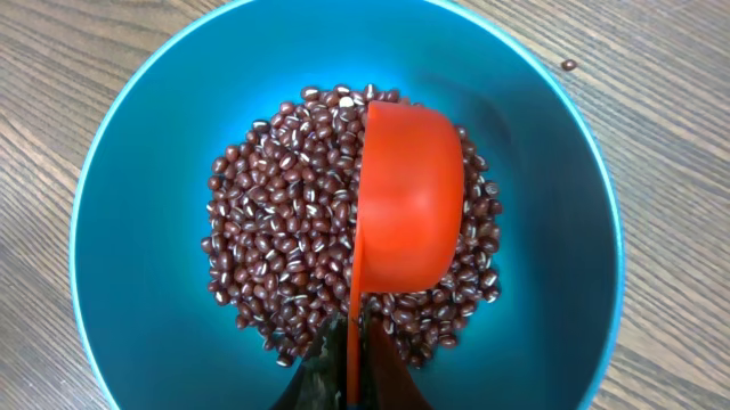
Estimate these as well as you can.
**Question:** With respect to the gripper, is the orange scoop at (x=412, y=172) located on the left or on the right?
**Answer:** That's right.

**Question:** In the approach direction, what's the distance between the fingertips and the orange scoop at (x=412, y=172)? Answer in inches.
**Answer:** 0.8in along the approach axis.

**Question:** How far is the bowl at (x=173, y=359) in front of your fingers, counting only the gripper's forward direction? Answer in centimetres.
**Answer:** Close to 3.0cm.

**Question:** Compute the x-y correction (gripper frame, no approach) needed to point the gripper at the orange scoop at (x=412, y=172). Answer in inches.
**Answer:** Shift 0.5in to the right and 1.5in up.

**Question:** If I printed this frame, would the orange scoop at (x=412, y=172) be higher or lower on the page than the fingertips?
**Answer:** In the frame, the orange scoop at (x=412, y=172) appears higher than the fingertips.

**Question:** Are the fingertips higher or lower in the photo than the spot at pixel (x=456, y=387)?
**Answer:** The fingertips are higher in the photo.

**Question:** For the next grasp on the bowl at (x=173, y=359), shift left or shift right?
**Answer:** It's left for the bowl at (x=173, y=359).

